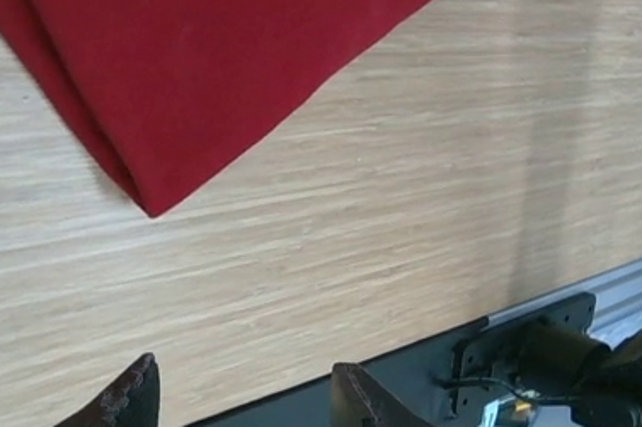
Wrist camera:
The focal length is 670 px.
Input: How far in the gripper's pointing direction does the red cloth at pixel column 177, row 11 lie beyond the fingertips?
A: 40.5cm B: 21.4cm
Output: B: 21.4cm
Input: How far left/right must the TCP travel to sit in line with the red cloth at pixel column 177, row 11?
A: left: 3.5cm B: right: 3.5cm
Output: A: left: 3.5cm
